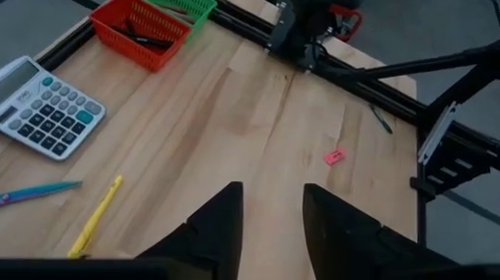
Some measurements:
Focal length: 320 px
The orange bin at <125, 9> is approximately 16.2 cm in width.
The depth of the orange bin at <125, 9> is 63.3 cm.
